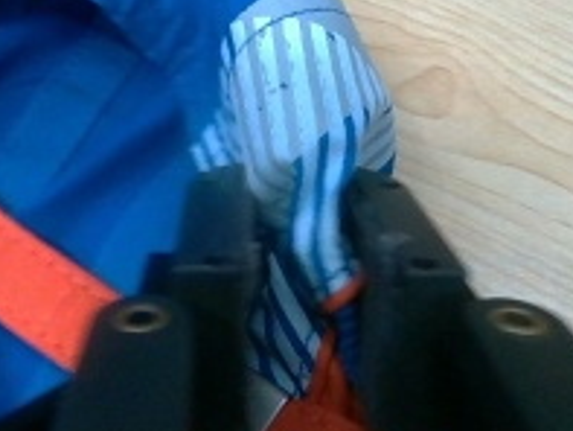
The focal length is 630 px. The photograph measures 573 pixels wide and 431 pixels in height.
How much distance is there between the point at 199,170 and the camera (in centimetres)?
10.6

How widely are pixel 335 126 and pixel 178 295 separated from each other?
3.7cm

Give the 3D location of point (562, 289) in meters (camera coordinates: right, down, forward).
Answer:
(0.049, 0.013, 0.118)

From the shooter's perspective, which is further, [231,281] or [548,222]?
[548,222]

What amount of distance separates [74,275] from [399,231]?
46 millimetres

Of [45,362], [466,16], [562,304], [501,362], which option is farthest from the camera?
[466,16]

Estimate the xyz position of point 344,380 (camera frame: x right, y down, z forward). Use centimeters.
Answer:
(0.8, 2.2, 8.8)

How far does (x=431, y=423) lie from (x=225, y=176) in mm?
45

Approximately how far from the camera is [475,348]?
0.07m

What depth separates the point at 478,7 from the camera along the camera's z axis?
14.5 centimetres

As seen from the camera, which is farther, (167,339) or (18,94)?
(18,94)

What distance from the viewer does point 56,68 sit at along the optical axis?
11.2 centimetres

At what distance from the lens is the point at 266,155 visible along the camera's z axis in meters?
0.10

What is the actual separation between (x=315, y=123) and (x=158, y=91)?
3.5 cm

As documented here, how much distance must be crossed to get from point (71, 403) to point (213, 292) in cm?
2.1

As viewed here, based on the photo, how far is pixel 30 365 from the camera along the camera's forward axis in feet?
0.29

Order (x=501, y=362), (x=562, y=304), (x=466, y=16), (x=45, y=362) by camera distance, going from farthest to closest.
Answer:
1. (x=466, y=16)
2. (x=562, y=304)
3. (x=45, y=362)
4. (x=501, y=362)

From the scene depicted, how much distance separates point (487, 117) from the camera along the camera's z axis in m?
0.13

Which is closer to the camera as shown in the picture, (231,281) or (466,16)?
(231,281)

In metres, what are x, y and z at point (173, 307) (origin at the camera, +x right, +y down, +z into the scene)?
(-0.012, 0.010, 0.068)

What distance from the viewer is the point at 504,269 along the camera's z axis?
11.9cm

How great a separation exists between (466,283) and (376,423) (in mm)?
21

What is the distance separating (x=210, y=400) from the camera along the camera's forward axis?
2.93 inches
